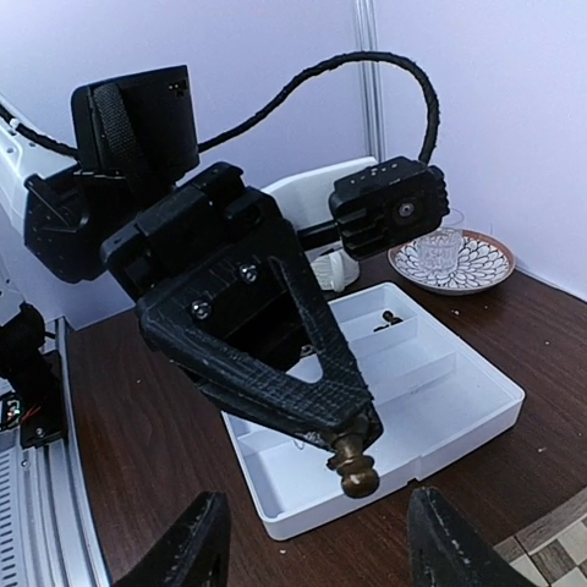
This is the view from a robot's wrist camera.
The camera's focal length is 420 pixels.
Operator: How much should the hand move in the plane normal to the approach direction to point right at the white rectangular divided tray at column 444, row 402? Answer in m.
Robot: right: 0.141, down: 0.197
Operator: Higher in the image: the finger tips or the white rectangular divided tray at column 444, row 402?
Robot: the white rectangular divided tray at column 444, row 402
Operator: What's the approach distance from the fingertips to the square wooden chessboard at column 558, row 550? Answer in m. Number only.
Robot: 0.078
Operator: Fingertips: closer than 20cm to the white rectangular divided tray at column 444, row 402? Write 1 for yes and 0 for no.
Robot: 0
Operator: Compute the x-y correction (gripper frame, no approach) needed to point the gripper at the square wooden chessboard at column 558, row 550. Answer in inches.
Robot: right: 7.5, down: 7.8
